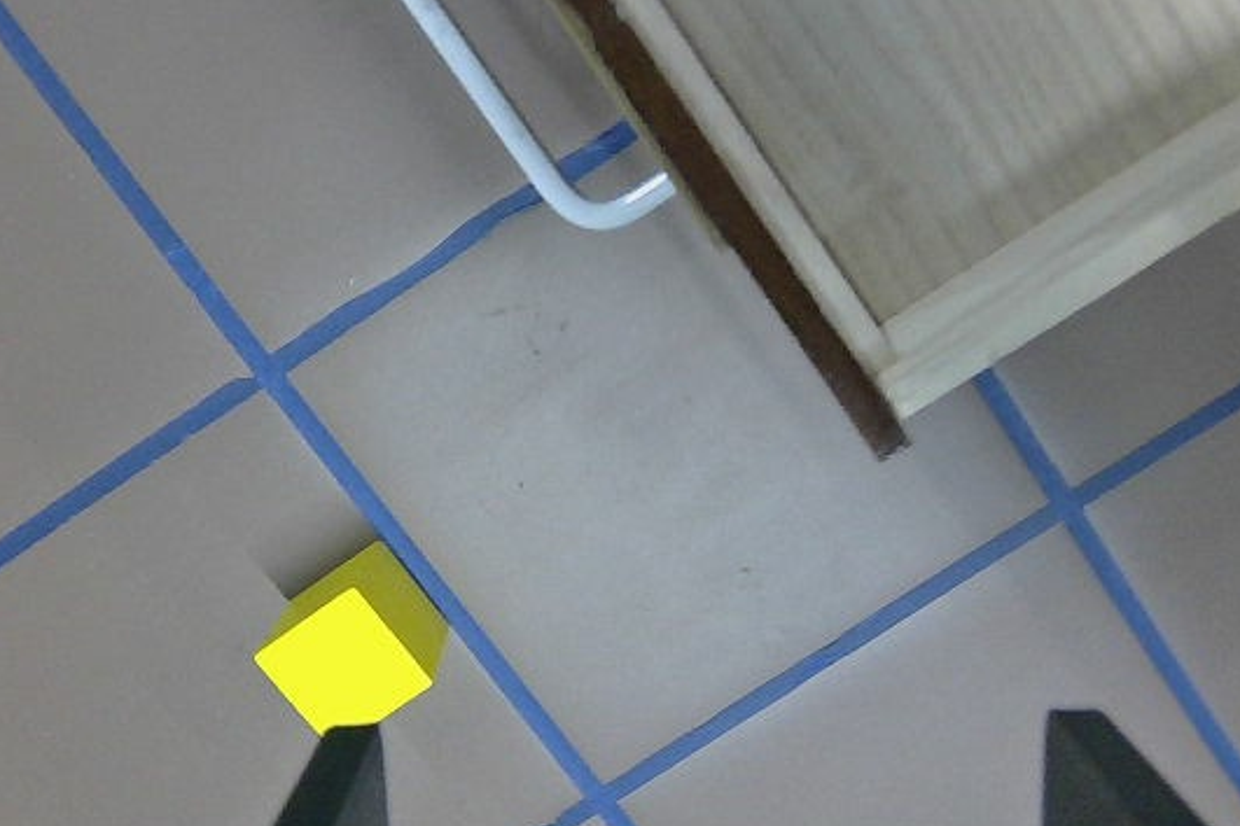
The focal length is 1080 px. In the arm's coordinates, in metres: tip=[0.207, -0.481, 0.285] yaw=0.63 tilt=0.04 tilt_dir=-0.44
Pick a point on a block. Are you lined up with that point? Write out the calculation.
Block: at (353, 647)
Spot straight below the gripper: (643, 387)
Gap right in the picture ≈ -0.113 m
Gap up in the picture ≈ -0.089 m
Picture right, in the arm's axes = (cos(yaw), sin(yaw)) = (cos(0.63), sin(0.63)) = (0.808, 0.589)
Picture up, in the arm's axes = (-sin(yaw), cos(yaw)) = (-0.589, 0.808)
Move = gap right · picture right + gap up · picture up = -0.113 · (0.808, 0.589) + (-0.089) · (-0.589, 0.808) = (-0.039, -0.138) m
Goal = tip + move = (0.207, -0.481) + (-0.039, -0.138) = (0.168, -0.619) m
Distance to move = √((-0.039)² + (-0.138)²) = 0.143 m
Lined up (within 0.02 m)? 0.143 ≥ 0.02, so no
